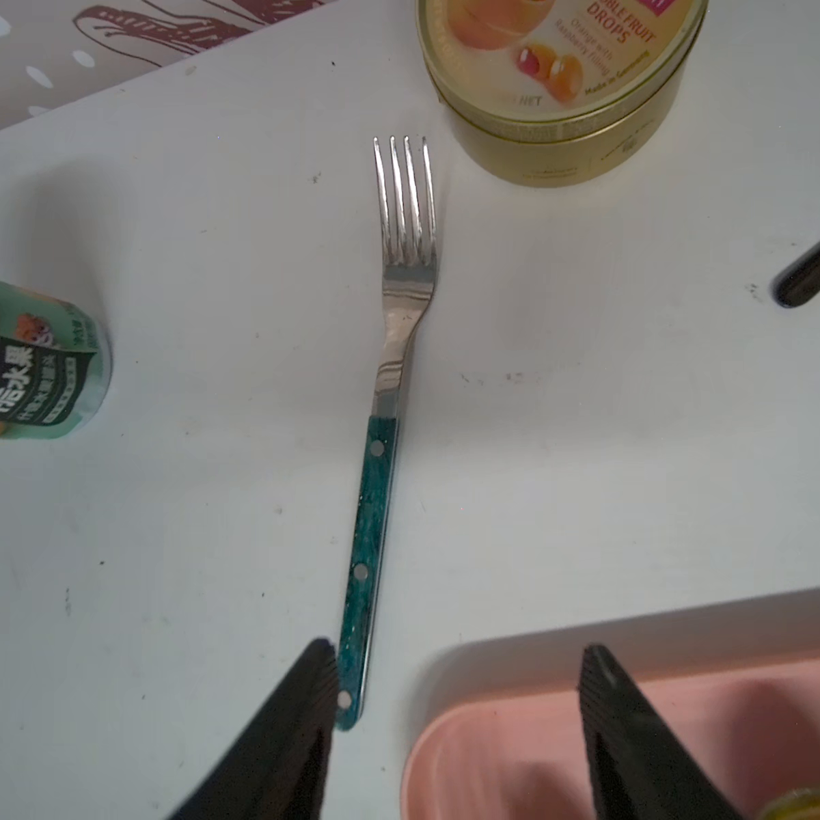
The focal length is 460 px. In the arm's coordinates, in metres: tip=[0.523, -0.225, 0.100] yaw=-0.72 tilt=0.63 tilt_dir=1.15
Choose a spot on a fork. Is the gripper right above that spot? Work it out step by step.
Fork: at (408, 243)
Going straight down, the gripper lands at: (508, 570)
Offset right in the image: about -0.041 m
Offset up in the image: about 0.127 m
Image right, in the arm's axes = (cos(yaw), sin(yaw)) = (cos(-0.72), sin(-0.72)) = (0.752, -0.659)
Image up, in the arm's axes = (-sin(yaw), cos(yaw)) = (0.659, 0.752)
Move = offset right * image right + offset up * image up = -0.041 * (0.752, -0.659) + 0.127 * (0.659, 0.752) = (0.053, 0.123) m
Target = tip + move = (0.523, -0.225) + (0.053, 0.123) = (0.576, -0.102) m
Distance to move = sqrt(0.053^2 + 0.123^2) = 0.134 m
Lined up (within 0.02 m)? 0.134 >= 0.02, so no
